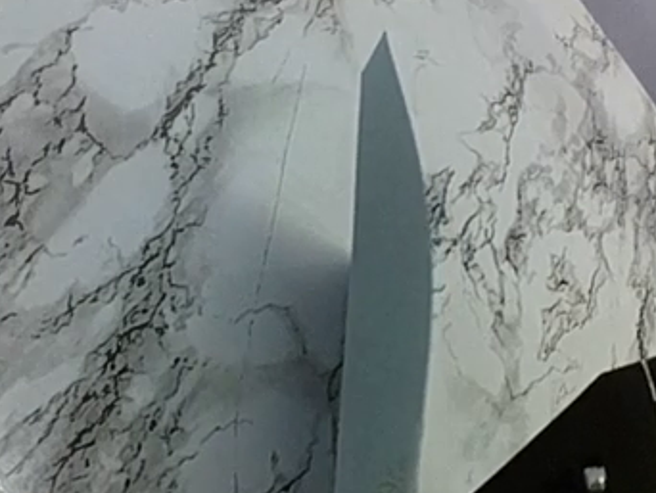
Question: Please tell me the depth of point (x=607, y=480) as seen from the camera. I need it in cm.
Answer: Approximately 9.7 centimetres.

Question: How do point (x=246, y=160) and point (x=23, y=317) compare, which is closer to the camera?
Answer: Point (x=23, y=317).

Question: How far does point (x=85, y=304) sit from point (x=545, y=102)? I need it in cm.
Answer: Approximately 30.9 centimetres.

